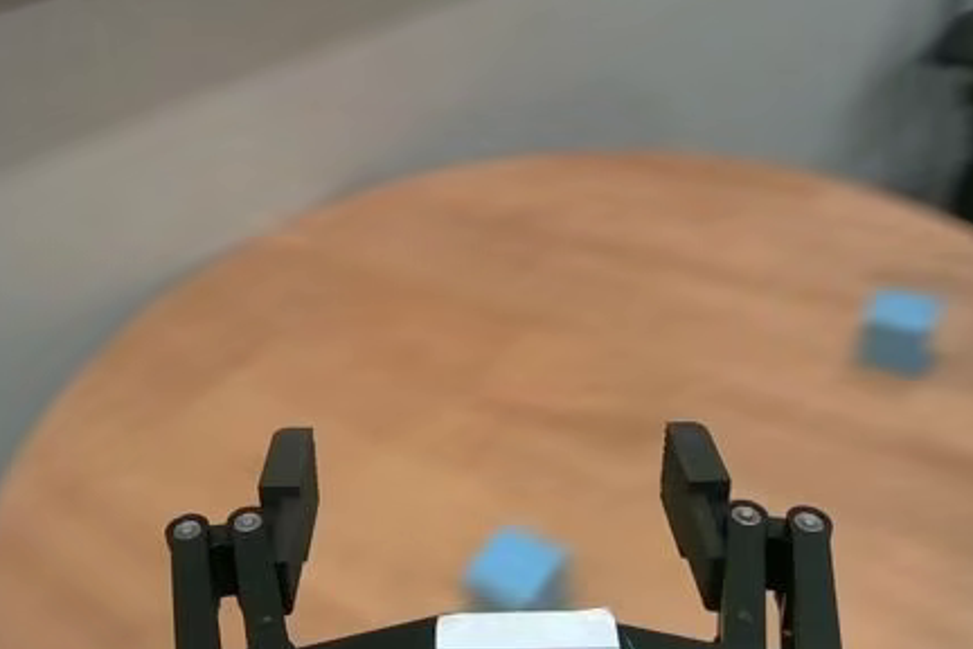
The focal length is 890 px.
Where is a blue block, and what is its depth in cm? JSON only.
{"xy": [521, 571], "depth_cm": 34.3}
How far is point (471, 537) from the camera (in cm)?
39.8
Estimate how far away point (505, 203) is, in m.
0.65
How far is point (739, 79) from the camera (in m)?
1.03
